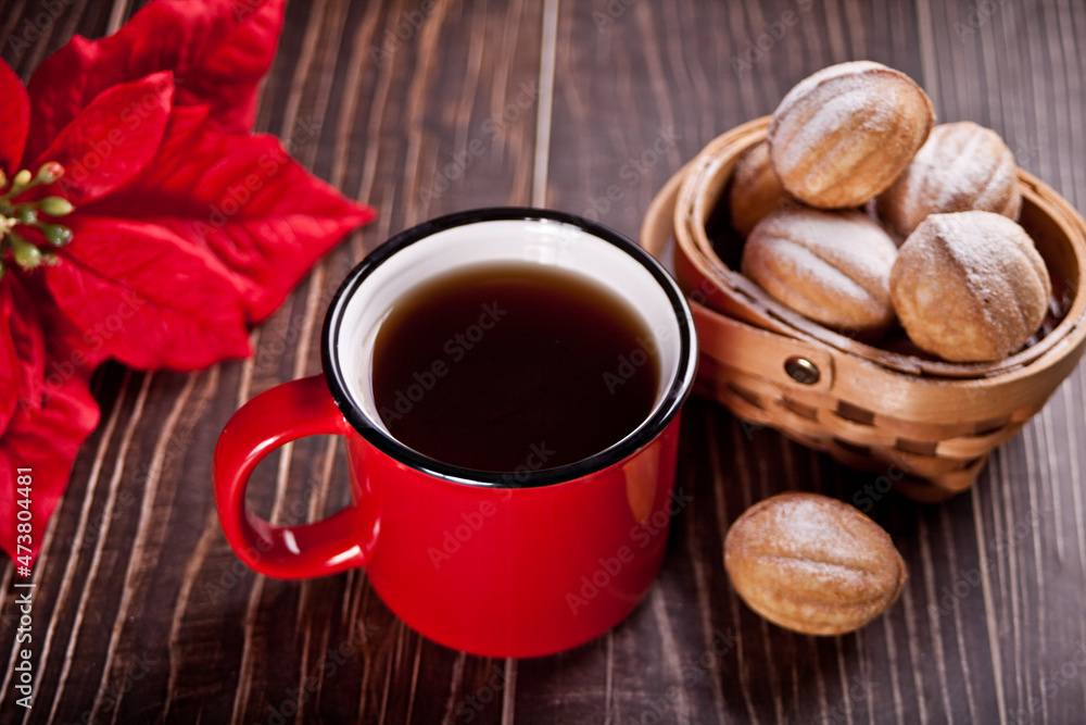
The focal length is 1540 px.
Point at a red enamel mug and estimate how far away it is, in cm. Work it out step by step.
Position in the image: (455, 514)
Edges: (240, 557), (693, 374)
Apparent size = sqrt((693 - 240)^2 + (557 - 374)^2) = 489 px
True size: about 11.3 cm
Distance from the camera = focal length * true size / apparent size = 1540 * 11.3 / 489 = 35.6 cm
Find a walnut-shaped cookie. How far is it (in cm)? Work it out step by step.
Position in the image: (847, 133)
Edges: (778, 174), (921, 89)
Apparent size = sqrt((921 - 778)^2 + (174 - 89)^2) = 166 px
True size: about 4.2 cm
Distance from the camera = focal length * true size / apparent size = 1540 * 4.2 / 166 = 39.0 cm
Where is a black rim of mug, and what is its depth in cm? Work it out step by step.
Position in the image: (509, 477)
Edges: (320, 347), (695, 363)
Apparent size = sqrt((695 - 320)^2 + (363 - 347)^2) = 375 px
True size: about 8.2 cm
Distance from the camera = focal length * true size / apparent size = 1540 * 8.2 / 375 = 33.7 cm
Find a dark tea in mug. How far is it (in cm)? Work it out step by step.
Position in the image: (513, 367)
Edges: (374, 370), (658, 365)
Apparent size = sqrt((658 - 374)^2 + (370 - 365)^2) = 284 px
True size: about 6.8 cm
Distance from the camera = focal length * true size / apparent size = 1540 * 6.8 / 284 = 36.9 cm
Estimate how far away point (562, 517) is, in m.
0.34
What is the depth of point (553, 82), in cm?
52.0
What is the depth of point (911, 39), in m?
0.53
